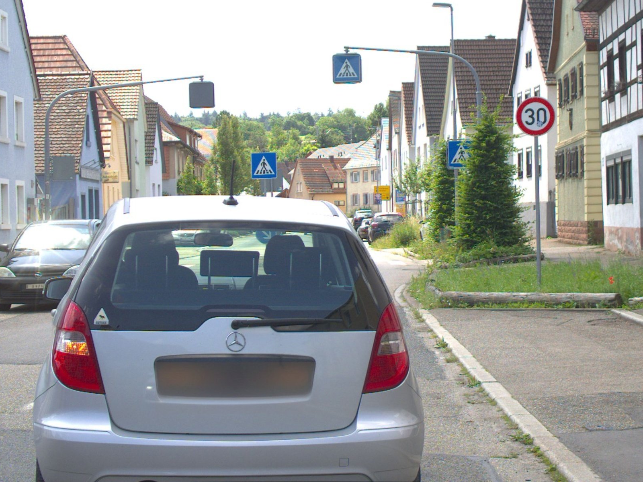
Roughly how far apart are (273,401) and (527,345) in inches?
381

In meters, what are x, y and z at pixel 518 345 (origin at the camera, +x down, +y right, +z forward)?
(1.15, 2.18, 15.26)

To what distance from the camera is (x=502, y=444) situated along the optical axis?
9.21 metres

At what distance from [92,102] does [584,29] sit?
18363 millimetres

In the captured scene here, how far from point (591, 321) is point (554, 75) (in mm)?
39501

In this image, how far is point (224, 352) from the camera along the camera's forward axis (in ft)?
19.2

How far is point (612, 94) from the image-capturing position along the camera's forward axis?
143 feet

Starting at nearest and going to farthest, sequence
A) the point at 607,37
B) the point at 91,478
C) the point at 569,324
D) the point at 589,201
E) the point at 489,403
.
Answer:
the point at 91,478 < the point at 489,403 < the point at 569,324 < the point at 607,37 < the point at 589,201

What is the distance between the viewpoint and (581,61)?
47.9 meters

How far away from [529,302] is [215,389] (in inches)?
577

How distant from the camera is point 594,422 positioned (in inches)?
383

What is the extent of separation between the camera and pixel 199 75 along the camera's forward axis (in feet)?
147

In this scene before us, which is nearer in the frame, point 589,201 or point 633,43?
point 633,43

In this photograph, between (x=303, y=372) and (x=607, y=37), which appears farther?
(x=607, y=37)

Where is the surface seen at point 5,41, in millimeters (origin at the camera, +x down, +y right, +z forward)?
(-5647, -8967, 38982)

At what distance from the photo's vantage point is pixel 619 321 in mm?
17820

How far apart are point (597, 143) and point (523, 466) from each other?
119 feet

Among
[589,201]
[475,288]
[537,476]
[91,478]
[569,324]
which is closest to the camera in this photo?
[91,478]

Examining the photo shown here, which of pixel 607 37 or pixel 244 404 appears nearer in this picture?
pixel 244 404

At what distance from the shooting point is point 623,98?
126 ft

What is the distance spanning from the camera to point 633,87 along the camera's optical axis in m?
36.0

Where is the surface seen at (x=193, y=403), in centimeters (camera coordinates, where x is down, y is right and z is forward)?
(69, -54, 584)

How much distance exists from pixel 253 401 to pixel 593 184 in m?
40.4
